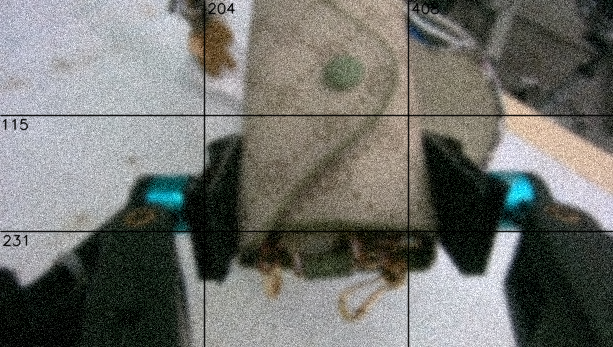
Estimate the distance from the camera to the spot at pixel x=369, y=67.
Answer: 3.8in
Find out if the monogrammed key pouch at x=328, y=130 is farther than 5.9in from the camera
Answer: No
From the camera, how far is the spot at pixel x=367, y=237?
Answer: 3.5in
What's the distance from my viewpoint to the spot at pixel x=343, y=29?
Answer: 4.0in
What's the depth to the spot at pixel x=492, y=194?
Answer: 2.9in
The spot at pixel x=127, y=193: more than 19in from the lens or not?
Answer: No
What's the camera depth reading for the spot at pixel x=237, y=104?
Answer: 10.3in
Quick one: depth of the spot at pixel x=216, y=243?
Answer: 3.1in
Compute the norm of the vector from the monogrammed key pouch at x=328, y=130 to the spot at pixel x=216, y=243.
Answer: 1.7in
